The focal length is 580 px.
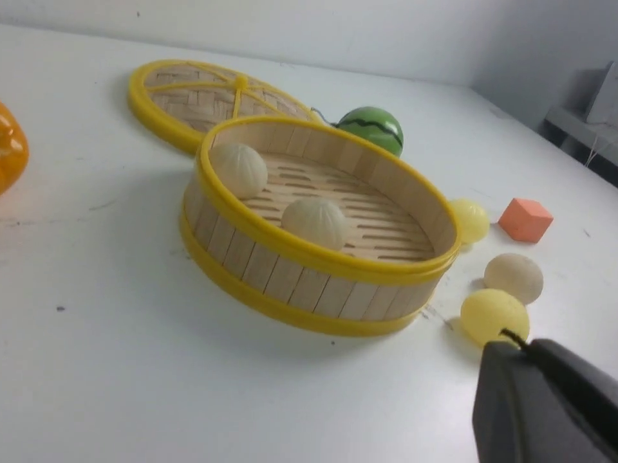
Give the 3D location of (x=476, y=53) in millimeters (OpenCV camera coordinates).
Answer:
(312, -332, 1103)

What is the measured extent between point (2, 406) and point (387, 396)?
0.734 ft

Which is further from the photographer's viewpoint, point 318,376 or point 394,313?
point 394,313

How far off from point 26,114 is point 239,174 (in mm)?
215

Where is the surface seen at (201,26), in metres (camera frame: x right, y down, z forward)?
(-0.146, -0.278, 0.788)

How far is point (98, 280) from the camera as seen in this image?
0.371m

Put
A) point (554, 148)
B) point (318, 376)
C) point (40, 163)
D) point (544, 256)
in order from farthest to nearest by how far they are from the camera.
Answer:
point (554, 148), point (544, 256), point (40, 163), point (318, 376)

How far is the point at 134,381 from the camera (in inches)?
12.51

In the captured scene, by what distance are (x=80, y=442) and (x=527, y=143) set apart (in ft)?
2.889

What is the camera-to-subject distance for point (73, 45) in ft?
2.181

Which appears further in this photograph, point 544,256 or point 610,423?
point 544,256

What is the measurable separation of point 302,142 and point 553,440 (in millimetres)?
482

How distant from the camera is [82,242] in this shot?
0.396 meters

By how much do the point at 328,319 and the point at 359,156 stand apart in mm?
210

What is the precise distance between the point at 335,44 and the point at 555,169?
0.393 m

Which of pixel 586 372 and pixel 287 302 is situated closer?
pixel 586 372

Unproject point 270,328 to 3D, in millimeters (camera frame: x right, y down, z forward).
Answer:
(-26, 66, 392)

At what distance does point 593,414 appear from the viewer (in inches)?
3.62

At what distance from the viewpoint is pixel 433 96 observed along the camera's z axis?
1021 millimetres

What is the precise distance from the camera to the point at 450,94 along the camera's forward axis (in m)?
1.069

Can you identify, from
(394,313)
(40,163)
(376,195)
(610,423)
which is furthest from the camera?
(376,195)

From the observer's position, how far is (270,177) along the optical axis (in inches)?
20.12

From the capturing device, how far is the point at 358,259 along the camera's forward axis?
379mm
